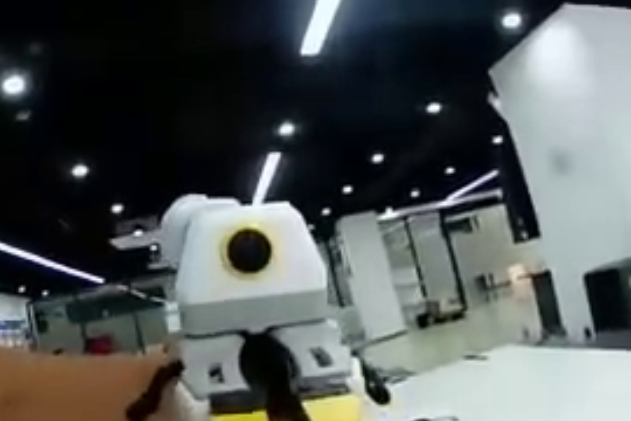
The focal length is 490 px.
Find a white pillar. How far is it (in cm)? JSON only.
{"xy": [361, 244], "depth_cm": 587.0}
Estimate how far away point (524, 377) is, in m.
1.39
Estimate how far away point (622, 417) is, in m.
0.83
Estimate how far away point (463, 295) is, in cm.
535.8
